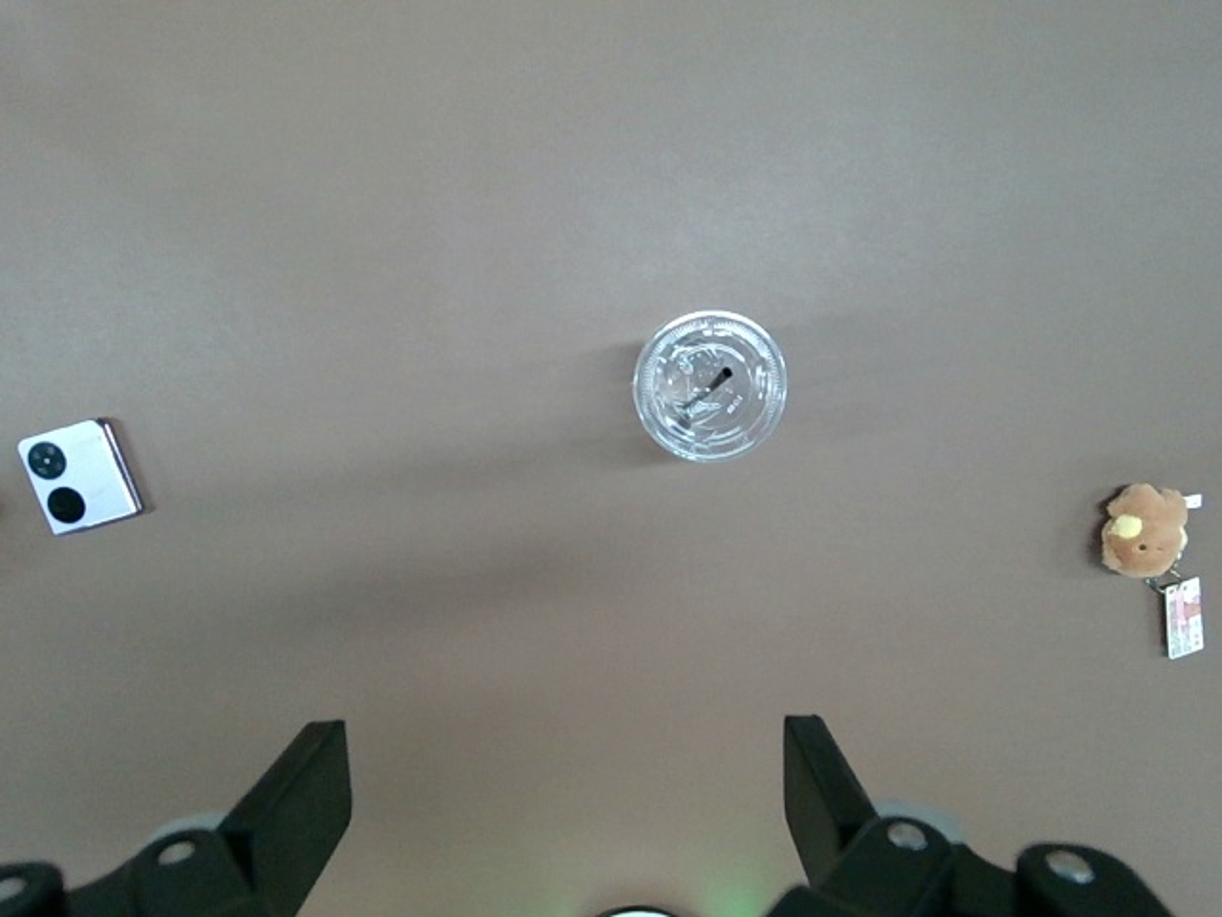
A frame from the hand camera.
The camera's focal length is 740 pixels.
In the real world, how wide is the phone at pixel x=79, y=472, in centimetres? Round it. Tell me briefly.
8 cm or so.
